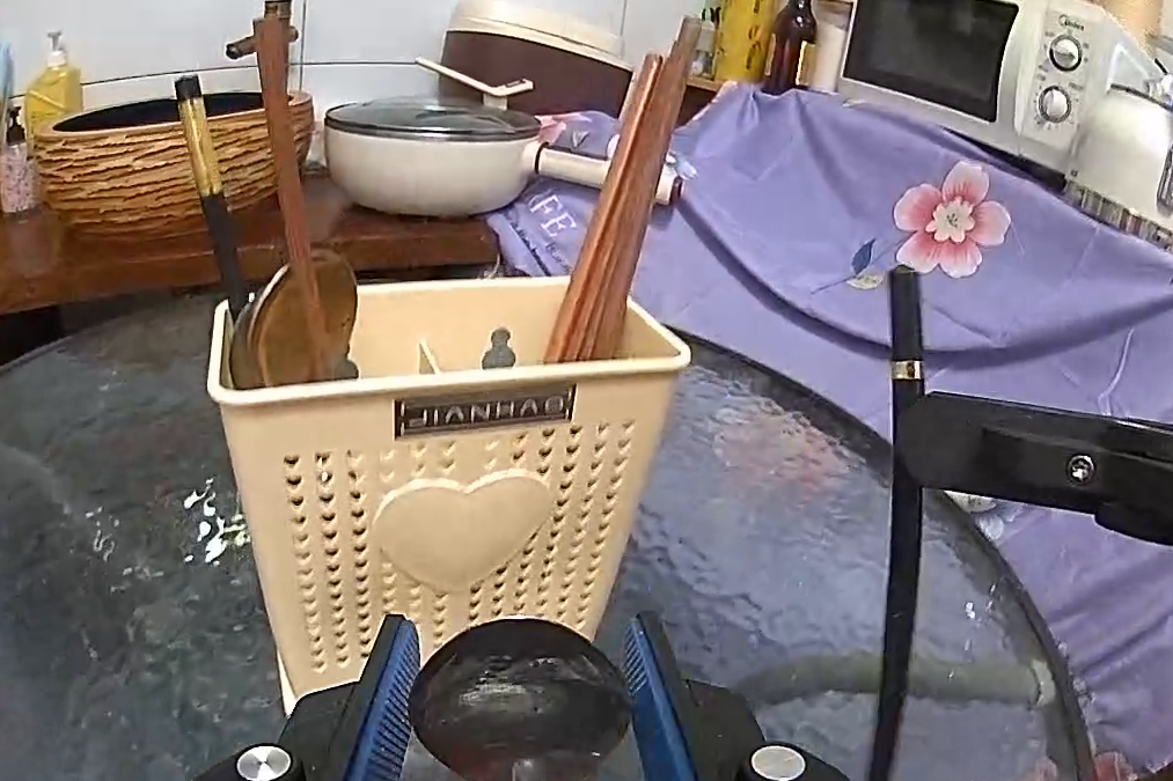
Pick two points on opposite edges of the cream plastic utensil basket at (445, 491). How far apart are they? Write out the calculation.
Physical span ≈ 13.1 cm
Opposite edges: (243, 509), (664, 413)
Span in pixels = √((664 − 243)² + (509 − 413)²) = 432 px
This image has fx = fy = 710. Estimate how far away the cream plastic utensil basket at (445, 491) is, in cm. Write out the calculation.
Distance from the camera = focal length × physical span / span in pixels = 710 × 13.1 / 432 = 21.5 cm
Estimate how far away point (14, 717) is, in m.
0.233
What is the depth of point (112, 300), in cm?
75.0
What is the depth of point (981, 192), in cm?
69.9
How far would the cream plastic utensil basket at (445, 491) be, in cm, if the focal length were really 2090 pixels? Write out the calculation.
Distance from the camera = focal length × physical span / span in pixels = 2090 × 13.1 / 432 = 63.4 cm
